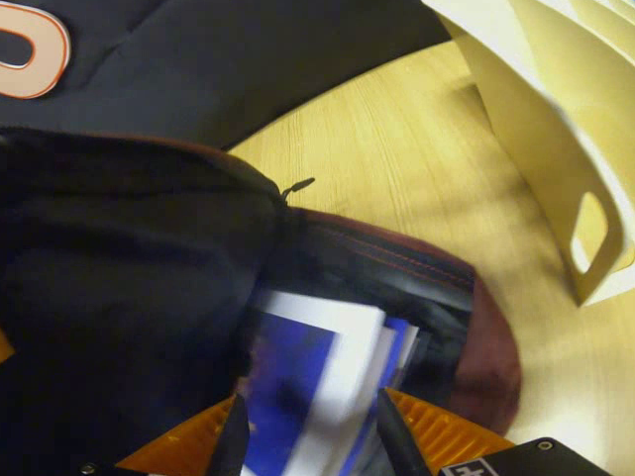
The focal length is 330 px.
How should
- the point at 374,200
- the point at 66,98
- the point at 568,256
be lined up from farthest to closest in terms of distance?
the point at 66,98 → the point at 374,200 → the point at 568,256

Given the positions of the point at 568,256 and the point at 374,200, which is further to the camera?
the point at 374,200

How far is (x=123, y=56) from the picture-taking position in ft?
1.054

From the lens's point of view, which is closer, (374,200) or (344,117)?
(374,200)

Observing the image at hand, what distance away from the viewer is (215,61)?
1.220 ft

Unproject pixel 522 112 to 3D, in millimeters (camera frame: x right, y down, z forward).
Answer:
(123, -87, 147)

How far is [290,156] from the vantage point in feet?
1.506

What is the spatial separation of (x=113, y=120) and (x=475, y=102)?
559mm

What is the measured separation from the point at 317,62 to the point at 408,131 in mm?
197

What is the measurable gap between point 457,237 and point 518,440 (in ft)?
0.617

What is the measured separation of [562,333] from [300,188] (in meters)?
0.339

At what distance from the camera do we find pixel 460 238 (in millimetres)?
247

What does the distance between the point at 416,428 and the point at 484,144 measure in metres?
0.288

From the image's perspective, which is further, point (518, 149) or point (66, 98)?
point (66, 98)

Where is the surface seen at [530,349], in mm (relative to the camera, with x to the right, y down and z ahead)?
(150, 82, 172)

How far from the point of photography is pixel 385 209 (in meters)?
0.309

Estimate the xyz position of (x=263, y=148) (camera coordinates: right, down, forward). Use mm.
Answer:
(-90, -173, 518)

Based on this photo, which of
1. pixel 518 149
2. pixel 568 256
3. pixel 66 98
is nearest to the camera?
pixel 568 256

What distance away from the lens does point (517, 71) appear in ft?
0.377

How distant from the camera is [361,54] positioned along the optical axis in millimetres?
406

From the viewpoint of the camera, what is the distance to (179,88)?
407 mm

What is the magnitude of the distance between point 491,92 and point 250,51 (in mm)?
331

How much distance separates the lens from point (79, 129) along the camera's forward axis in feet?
1.483
